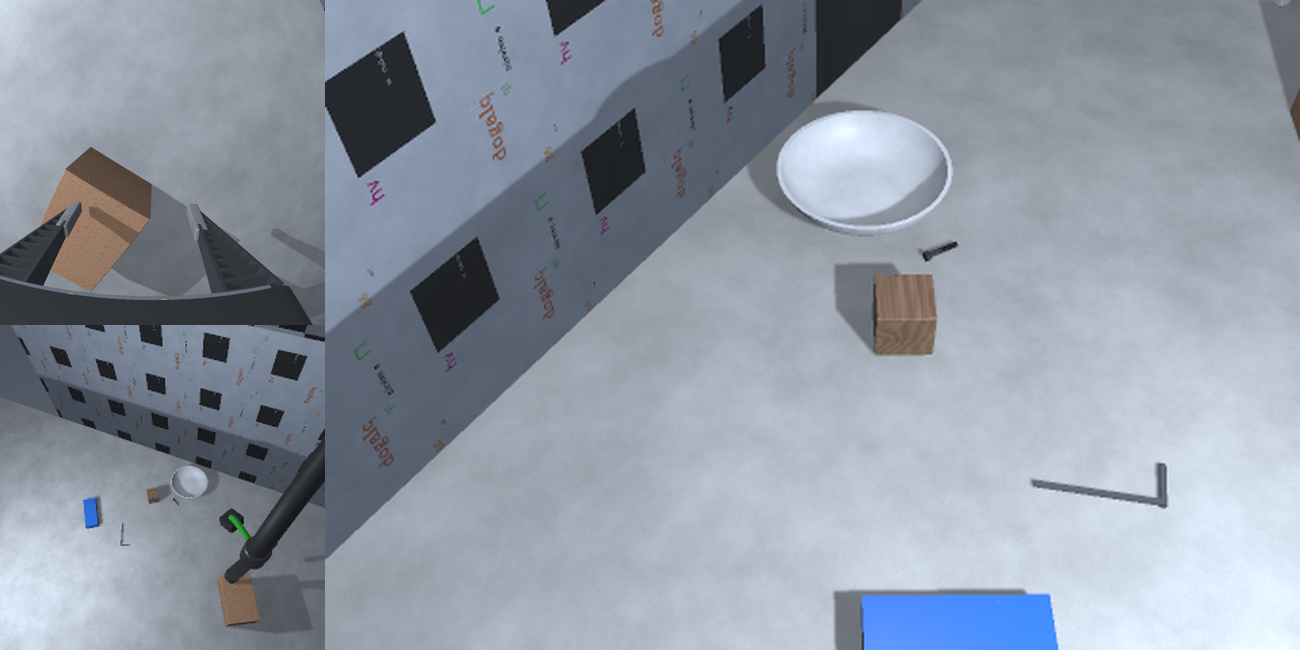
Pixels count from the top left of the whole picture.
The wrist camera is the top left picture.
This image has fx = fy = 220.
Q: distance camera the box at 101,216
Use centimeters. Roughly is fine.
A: 17 cm.
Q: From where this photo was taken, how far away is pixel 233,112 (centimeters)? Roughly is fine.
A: 22 cm.
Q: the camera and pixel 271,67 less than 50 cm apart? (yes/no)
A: Yes.
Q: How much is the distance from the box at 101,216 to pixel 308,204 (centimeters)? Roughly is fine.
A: 27 cm.
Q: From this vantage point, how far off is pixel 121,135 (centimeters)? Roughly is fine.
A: 22 cm.
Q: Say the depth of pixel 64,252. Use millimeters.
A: 180 mm.
